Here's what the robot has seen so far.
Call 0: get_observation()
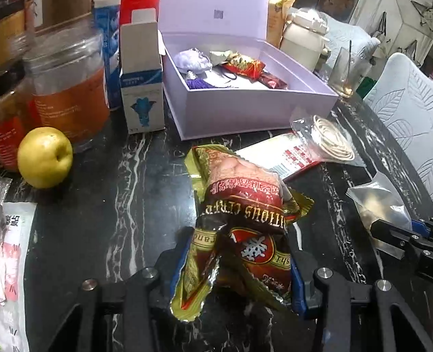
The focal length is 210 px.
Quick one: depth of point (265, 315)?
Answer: 12.2 centimeters
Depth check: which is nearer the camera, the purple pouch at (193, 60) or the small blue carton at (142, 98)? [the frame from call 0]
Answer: The small blue carton
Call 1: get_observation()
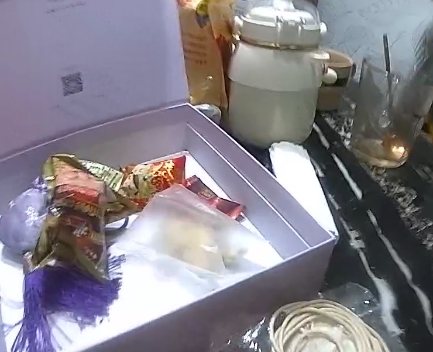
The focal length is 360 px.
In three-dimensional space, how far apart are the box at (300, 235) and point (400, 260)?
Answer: 10.2 centimeters
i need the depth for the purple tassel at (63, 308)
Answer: 22.0 centimeters
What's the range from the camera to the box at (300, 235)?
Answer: 23.2 centimeters
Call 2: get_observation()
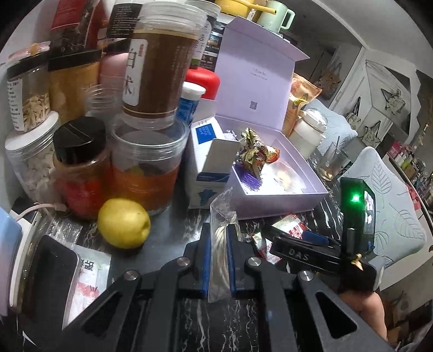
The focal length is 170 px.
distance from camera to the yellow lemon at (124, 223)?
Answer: 13.8 centimeters
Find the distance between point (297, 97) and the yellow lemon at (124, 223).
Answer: 49.8 centimeters
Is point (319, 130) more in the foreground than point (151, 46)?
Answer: No
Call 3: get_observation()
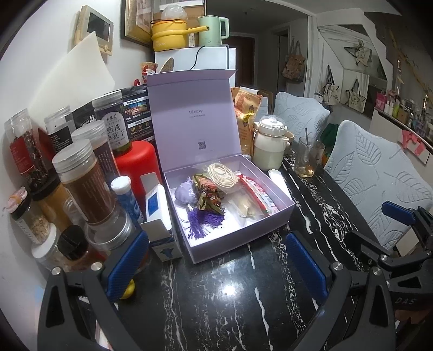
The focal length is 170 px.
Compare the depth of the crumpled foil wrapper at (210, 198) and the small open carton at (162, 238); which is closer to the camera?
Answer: The small open carton
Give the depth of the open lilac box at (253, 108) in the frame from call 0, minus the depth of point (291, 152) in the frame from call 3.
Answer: -39.1 centimeters
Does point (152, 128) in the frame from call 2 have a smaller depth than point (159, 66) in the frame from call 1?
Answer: Yes
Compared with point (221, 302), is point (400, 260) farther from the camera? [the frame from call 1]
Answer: Yes
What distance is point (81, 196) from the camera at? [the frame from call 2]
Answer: 13.8 centimeters
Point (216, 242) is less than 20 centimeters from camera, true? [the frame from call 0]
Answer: Yes
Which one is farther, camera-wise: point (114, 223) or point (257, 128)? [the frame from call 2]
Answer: Point (257, 128)
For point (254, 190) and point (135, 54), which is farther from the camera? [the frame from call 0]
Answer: Point (135, 54)
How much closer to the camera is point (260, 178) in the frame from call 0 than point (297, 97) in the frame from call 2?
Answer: 31.7 centimeters
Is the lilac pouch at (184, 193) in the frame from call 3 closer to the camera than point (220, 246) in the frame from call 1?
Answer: No
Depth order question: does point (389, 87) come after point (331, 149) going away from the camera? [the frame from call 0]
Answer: Yes
